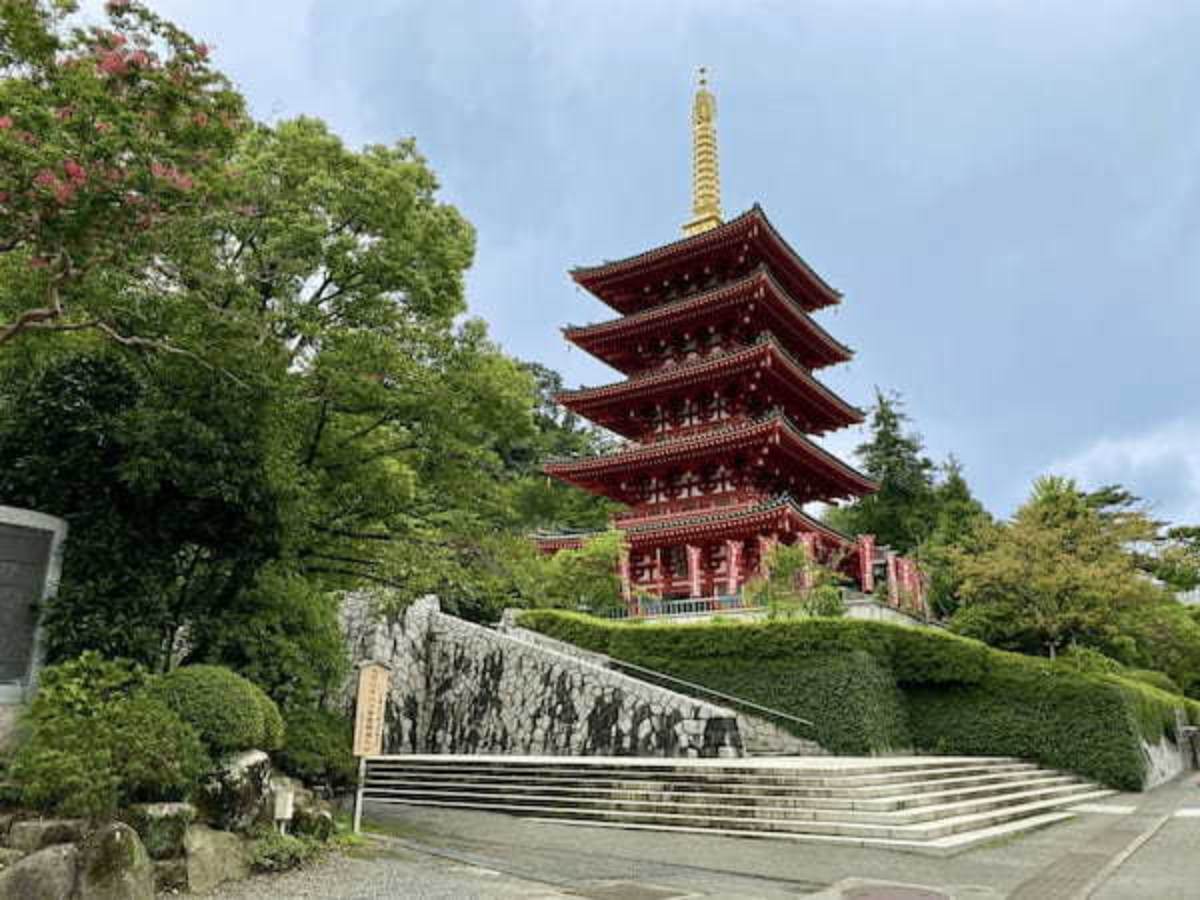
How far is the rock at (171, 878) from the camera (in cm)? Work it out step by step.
Opposite edges: (169, 859), (169, 893)
True span ≈ 26.1 cm
Apparent span = 893 − 859 = 34 px
Focal length ≈ 800 px
Distance from the camera = focal length × true span ÷ apparent span = 800 × 26.1 ÷ 34 = 614.1 cm
